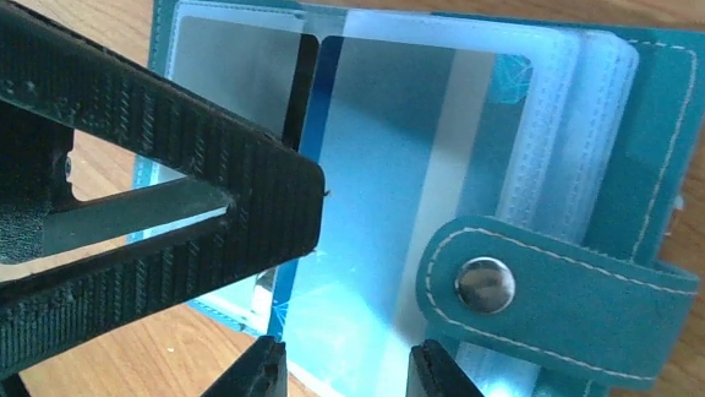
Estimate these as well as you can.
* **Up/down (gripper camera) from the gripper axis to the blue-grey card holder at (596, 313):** Up.
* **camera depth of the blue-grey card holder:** 3.2 inches.
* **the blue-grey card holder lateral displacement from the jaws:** Right by 1.6 inches.
